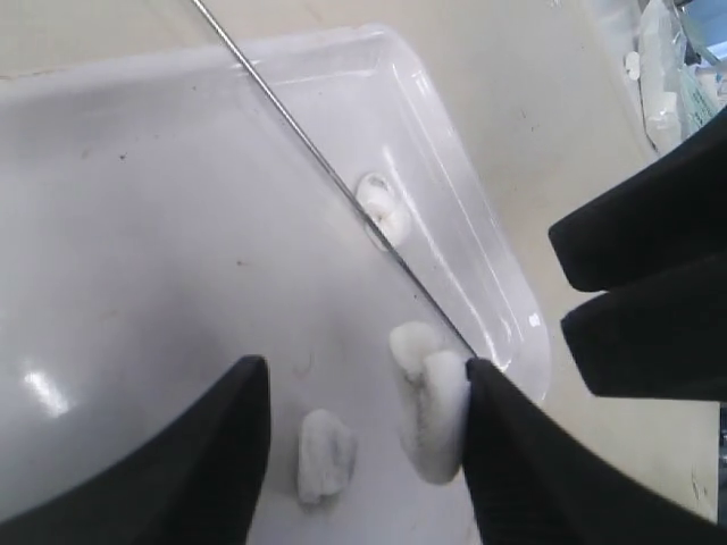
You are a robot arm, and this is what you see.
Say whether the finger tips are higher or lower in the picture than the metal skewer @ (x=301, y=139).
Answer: lower
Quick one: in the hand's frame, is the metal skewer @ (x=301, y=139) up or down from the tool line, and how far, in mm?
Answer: 37 millimeters up
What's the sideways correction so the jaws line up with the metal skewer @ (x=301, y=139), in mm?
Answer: 24 millimeters to the left
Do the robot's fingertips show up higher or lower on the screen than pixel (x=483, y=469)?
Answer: higher
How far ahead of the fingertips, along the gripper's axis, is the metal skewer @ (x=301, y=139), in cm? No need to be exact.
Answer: around 10 centimeters
